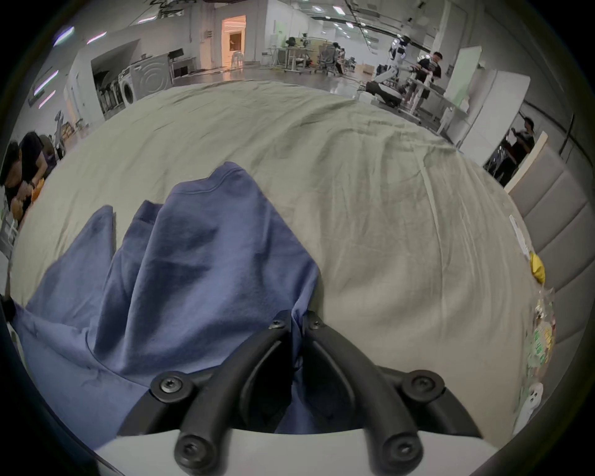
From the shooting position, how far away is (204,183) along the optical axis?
14.8 cm

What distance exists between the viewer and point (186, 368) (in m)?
0.08

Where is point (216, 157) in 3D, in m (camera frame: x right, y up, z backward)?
(-0.096, 0.095, -0.179)

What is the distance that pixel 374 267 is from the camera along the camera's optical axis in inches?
5.14

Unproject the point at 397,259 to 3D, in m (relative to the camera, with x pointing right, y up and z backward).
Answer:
(0.086, -0.019, -0.136)

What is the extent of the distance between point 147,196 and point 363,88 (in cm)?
446.0

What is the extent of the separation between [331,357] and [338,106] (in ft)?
1.50

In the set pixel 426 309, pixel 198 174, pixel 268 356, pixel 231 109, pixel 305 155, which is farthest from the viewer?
pixel 231 109

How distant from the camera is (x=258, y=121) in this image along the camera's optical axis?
0.785ft

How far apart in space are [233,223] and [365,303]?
0.12 metres

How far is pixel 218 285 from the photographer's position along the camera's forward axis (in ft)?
0.35

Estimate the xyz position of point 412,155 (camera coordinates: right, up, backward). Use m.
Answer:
(0.206, 0.150, -0.252)

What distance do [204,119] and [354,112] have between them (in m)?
0.32

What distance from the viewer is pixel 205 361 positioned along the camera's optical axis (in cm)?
8.3

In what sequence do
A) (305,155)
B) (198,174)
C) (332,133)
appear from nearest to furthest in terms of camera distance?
1. (198,174)
2. (305,155)
3. (332,133)

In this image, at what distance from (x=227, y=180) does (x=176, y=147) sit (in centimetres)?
13.2

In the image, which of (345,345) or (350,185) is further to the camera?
(350,185)

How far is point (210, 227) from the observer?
129 millimetres

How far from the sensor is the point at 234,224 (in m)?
0.13

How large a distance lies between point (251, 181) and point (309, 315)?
0.13m

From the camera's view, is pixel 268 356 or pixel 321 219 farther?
pixel 321 219

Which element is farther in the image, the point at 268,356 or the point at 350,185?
the point at 350,185

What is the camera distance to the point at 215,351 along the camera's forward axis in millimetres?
88
